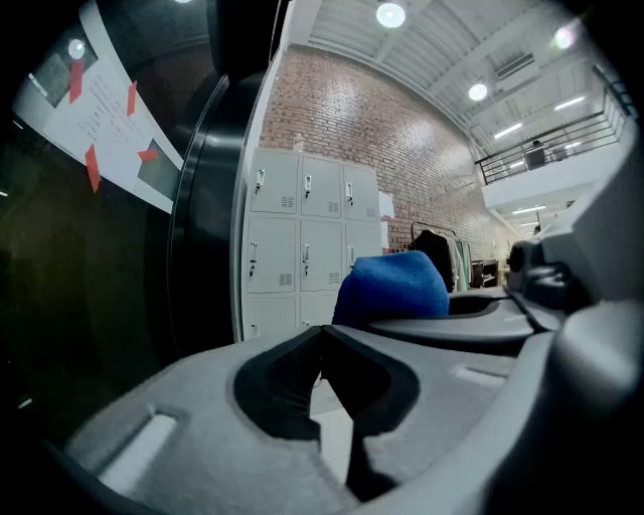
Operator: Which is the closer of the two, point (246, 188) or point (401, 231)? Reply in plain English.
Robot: Point (246, 188) is the nearer one.
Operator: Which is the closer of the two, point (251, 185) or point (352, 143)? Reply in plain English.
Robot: Point (251, 185) is the nearer one.
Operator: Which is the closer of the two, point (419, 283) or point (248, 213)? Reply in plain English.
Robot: Point (419, 283) is the nearer one.
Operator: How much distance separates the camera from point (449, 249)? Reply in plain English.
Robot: I'd estimate 120.5 centimetres.
